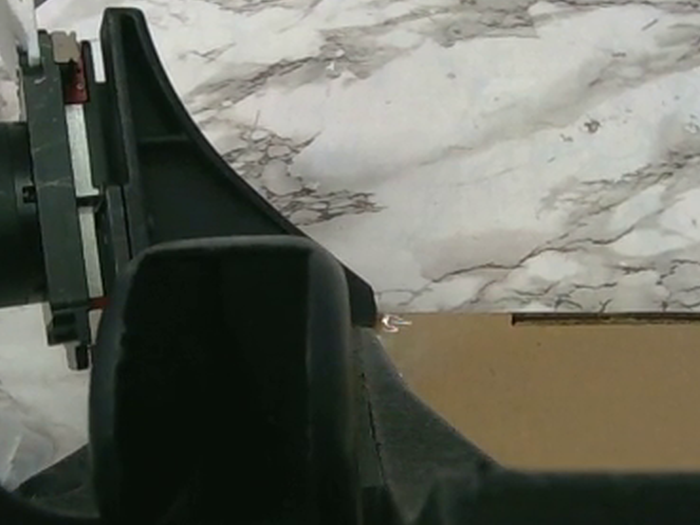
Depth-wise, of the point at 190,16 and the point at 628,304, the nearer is the point at 628,304.
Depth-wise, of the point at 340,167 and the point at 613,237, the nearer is the point at 613,237.
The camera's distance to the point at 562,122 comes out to 34.4 cm.
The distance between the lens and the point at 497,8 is 38.6 cm.
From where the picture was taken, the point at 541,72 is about 36.0 cm away.
